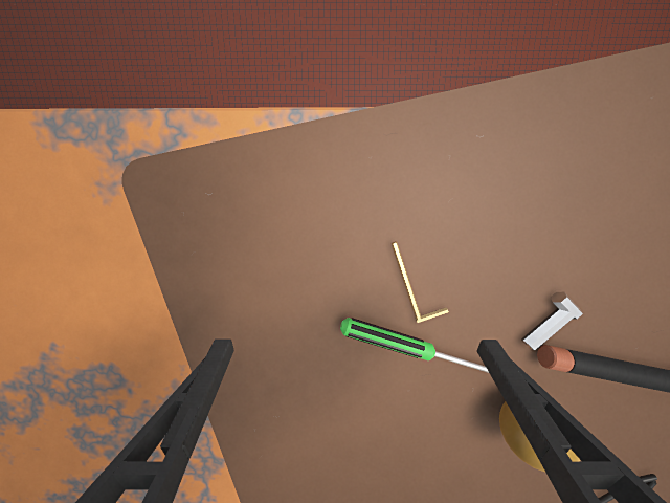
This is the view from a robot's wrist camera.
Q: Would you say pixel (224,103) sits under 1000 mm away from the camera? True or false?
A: true
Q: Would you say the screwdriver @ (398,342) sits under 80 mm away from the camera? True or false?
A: false
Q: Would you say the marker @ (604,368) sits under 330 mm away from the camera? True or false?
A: true
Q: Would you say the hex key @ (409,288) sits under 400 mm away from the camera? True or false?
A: true
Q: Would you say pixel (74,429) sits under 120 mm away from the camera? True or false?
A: false
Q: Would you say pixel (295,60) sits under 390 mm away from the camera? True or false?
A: false
